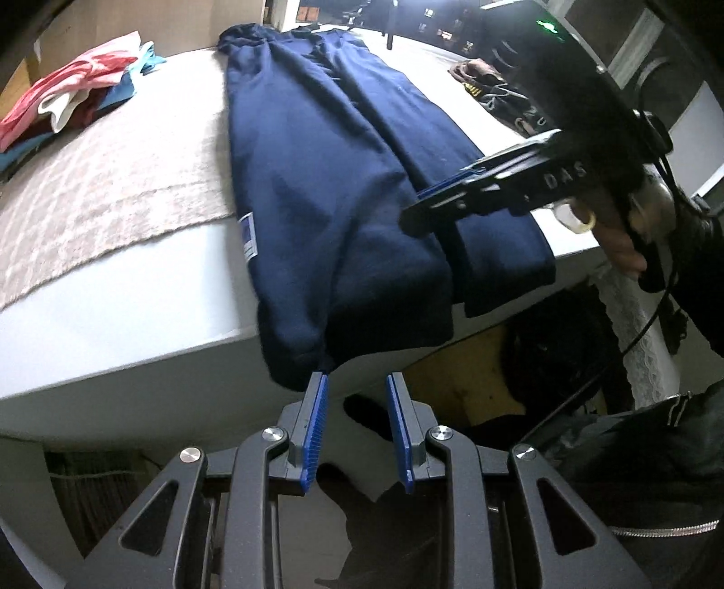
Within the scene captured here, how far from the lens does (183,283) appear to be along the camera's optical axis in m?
0.16

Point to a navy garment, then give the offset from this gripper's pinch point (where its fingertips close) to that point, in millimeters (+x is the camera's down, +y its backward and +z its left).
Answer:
(326, 181), offset (-126, -57, 24)

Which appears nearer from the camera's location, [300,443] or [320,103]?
[300,443]

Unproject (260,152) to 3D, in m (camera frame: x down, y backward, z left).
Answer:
(-0.128, -0.194, 0.081)

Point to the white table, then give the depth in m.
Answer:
[135,307], 0.148 m

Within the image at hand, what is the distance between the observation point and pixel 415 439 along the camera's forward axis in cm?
7.8

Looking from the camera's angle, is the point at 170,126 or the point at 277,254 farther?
the point at 170,126

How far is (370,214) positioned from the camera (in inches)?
7.01

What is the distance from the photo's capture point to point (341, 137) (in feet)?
0.69

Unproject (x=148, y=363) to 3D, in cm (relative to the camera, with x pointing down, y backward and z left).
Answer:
(3.7, -14.0, 13.8)

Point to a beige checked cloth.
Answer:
[113, 181]

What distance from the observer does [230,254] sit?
18.1cm

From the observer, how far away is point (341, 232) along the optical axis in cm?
16.9

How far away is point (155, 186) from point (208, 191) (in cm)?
6.3

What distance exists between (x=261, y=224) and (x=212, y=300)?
60 millimetres

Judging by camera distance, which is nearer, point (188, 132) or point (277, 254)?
point (277, 254)

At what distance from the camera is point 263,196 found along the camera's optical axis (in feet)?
0.59

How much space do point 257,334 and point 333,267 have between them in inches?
2.45

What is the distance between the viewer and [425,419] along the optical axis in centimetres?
8.8

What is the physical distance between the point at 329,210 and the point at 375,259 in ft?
0.16
